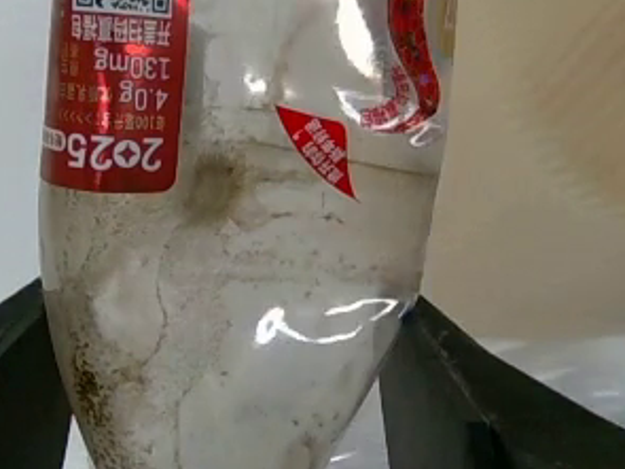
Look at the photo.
The depth of the red label at pixel (320, 145) is 11.8cm.
The depth of the spot at (255, 289) is 11.8cm.
The depth of the spot at (238, 291) is 11.8cm.
The depth of the spot at (140, 51) is 11.2cm.
